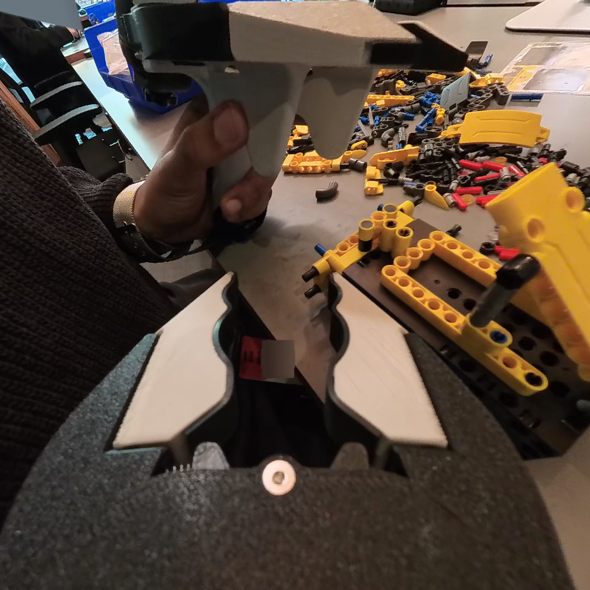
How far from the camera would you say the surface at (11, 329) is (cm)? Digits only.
12.4
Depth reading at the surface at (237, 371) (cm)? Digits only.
16.4
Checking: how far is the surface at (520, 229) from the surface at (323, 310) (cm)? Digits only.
10.6
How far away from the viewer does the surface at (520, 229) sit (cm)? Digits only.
7.9
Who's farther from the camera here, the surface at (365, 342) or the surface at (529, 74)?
surface at (529, 74)
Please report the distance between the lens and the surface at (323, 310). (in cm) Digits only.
17.1
